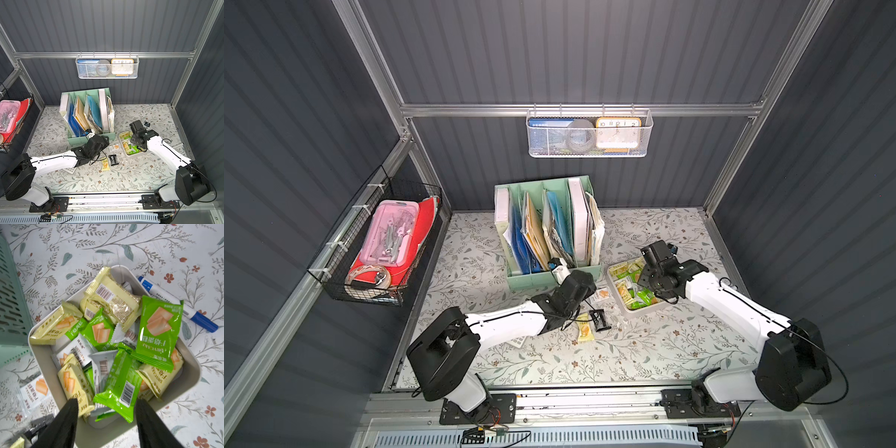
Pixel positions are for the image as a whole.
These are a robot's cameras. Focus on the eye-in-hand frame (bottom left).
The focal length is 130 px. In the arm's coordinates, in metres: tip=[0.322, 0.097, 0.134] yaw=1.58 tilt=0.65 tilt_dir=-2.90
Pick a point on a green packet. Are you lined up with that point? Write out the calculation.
Green packet: at (118, 386)
Going straight down, the gripper lands at: (117, 386)
Offset right in the picture: about 0.001 m
Offset up in the picture: about -0.001 m
Picture right, in the arm's axes = (cos(yaw), sin(yaw)) = (cos(1.58), sin(1.58)) = (-0.009, 1.000)
Picture up, in the arm's axes = (-sin(yaw), cos(yaw)) = (-1.000, -0.009)
Move = offset right * picture right + offset up * picture up = 0.001 * (-0.009, 1.000) + (-0.001) * (-1.000, -0.009) = (0.001, 0.001) m
Goal = tip + move = (0.322, 0.097) + (0.001, 0.001) = (0.323, 0.098) m
Length of the move = sqrt(0.001^2 + 0.001^2) = 0.001 m
Lined up (within 0.02 m)? 0.001 < 0.02, so yes
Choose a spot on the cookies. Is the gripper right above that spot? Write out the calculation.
Cookies: at (104, 332)
Going straight down, the gripper lands at: (117, 386)
Offset right in the picture: about -0.022 m
Offset up in the picture: about 0.068 m
Picture right, in the arm's axes = (cos(yaw), sin(yaw)) = (cos(1.58), sin(1.58)) = (-0.009, 1.000)
Picture up, in the arm's axes = (-sin(yaw), cos(yaw)) = (-1.000, -0.009)
Move = offset right * picture right + offset up * picture up = -0.022 * (-0.009, 1.000) + 0.068 * (-1.000, -0.009) = (-0.068, -0.023) m
Goal = tip + move = (0.322, 0.097) + (-0.068, -0.023) = (0.254, 0.074) m
Length of the move = sqrt((-0.068)^2 + (-0.023)^2) = 0.072 m
Lined up (within 0.02 m)? 0.072 >= 0.02, so no
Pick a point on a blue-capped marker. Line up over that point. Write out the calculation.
Blue-capped marker: at (204, 322)
Going straight down, the gripper lands at: (117, 386)
Offset right in the picture: about 0.130 m
Offset up in the picture: about 0.083 m
Picture right, in the arm's axes = (cos(yaw), sin(yaw)) = (cos(1.58), sin(1.58)) = (-0.009, 1.000)
Picture up, in the arm's axes = (-sin(yaw), cos(yaw)) = (-1.000, -0.009)
Move = offset right * picture right + offset up * picture up = 0.130 * (-0.009, 1.000) + 0.083 * (-1.000, -0.009) = (-0.084, 0.129) m
Goal = tip + move = (0.322, 0.097) + (-0.084, 0.129) = (0.238, 0.226) m
Length of the move = sqrt((-0.084)^2 + 0.129^2) = 0.154 m
Lined up already (within 0.02 m)? 0.154 >= 0.02, so no
